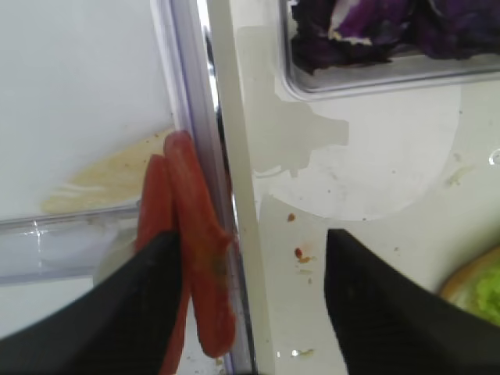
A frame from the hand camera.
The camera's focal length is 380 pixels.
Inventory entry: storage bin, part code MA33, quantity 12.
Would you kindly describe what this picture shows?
A close-up view from above shows long reddish pieces lying by the edge of a metal container, with purple shredded food in a tray at the top, something green at the right, and blurry dark gripper fingers at the bottom.

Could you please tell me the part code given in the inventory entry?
The part code is MA33.

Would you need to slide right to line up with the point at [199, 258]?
No

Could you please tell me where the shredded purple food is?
In a metal tray

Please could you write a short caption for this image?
A gripper hovers over food containers and a stained pale surface.

